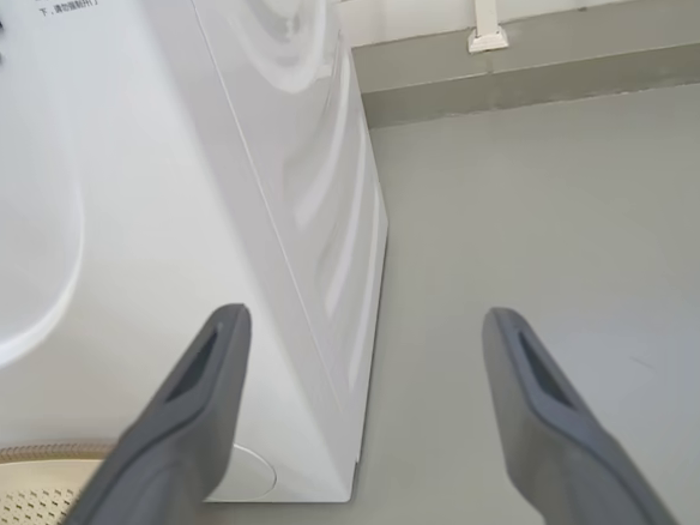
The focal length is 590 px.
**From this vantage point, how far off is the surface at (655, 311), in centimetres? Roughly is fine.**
I'd say 56 cm.

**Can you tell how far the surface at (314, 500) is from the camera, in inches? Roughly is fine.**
Depth: 19 in.

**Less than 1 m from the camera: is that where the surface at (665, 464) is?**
Yes.

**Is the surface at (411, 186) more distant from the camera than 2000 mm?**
No.

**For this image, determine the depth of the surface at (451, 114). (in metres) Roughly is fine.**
Around 0.91 m.

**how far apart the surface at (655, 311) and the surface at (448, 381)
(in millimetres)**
approx 205 mm

